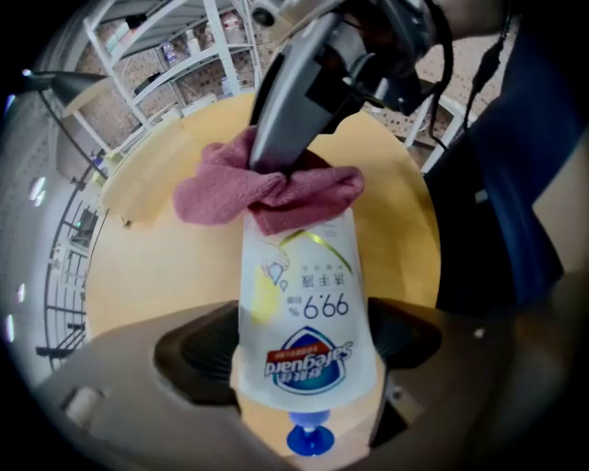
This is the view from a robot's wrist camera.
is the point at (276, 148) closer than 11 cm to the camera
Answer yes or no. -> yes
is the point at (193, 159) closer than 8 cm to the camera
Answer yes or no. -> no
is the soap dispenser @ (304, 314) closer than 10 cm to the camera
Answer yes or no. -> yes
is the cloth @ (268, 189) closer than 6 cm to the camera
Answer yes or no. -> no
